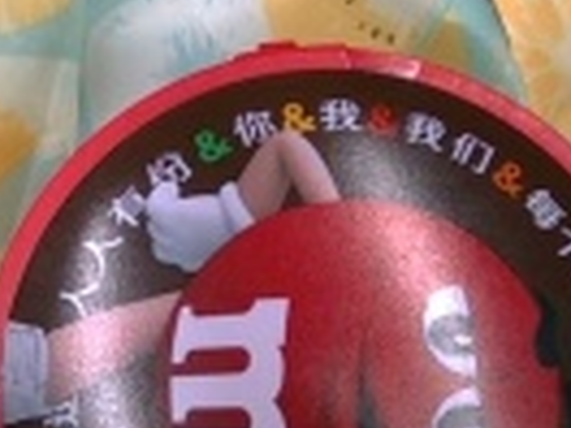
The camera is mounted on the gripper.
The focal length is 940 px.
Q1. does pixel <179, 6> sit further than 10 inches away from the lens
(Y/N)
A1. N.

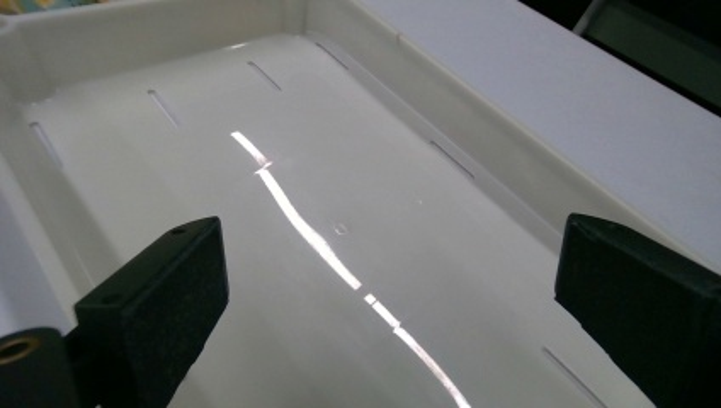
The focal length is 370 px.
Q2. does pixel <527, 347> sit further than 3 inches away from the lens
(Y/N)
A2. Y.

